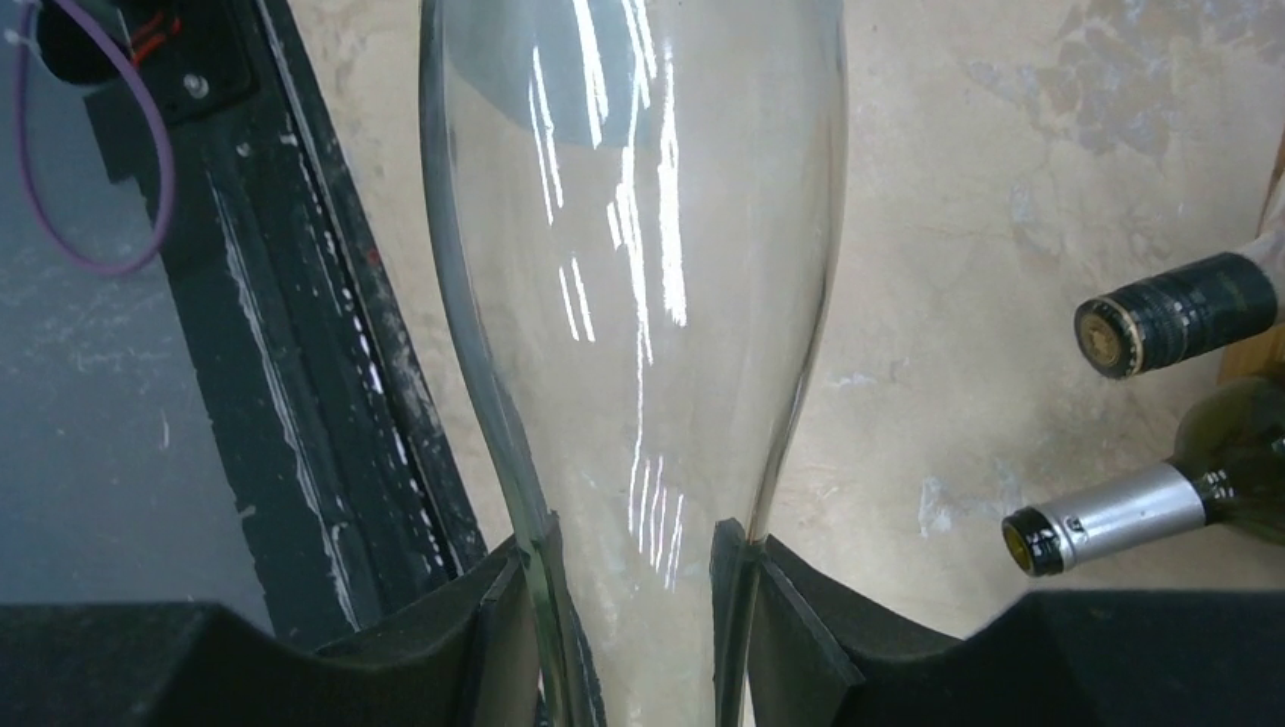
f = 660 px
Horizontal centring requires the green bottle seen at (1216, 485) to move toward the left.
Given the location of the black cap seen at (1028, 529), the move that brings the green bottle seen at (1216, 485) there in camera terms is 2.7 in to the left, 0.8 in down and 0.5 in forward.
